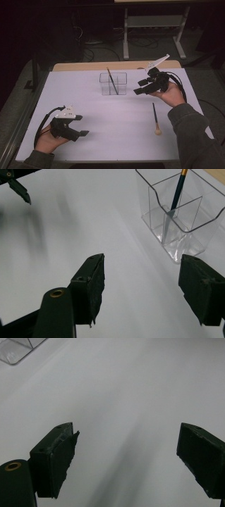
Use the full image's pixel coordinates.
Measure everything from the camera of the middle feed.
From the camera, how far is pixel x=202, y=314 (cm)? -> 6.8 cm
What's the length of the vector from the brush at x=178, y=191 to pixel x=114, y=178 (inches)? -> 9.1 in
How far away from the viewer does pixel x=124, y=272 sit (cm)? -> 26.1 cm
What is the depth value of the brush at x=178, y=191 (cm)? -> 21.3 cm
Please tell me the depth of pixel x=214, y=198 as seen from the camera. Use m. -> 0.179 m
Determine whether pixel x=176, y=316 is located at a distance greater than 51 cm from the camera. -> no
